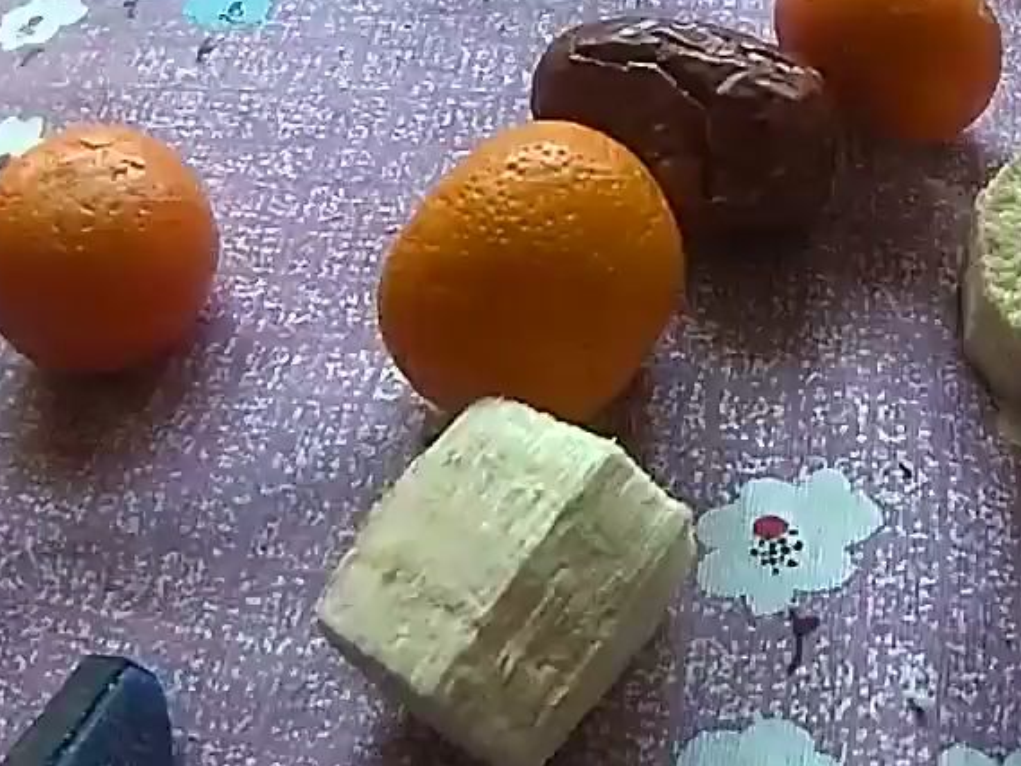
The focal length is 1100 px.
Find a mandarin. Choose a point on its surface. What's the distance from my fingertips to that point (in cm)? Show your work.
Where the fingertips would meet: at (637, 630), depth ≈ 13.1 cm
Mandarin: at (535, 271), depth ≈ 11.5 cm
Forward = object depth − fingertip depth = 11.5 − 13.1 = -1.6 cm
Right of the fingertips ≈ -1.1 cm
Down from the fingertips ≈ -4.2 cm
Total distance = √(forward² + right² + down²) = √((-1.6)² + (-1.1)² + (-4.2)²) = 4.6 cm
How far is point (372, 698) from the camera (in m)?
0.113
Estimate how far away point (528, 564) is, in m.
0.096
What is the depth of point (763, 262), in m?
0.150
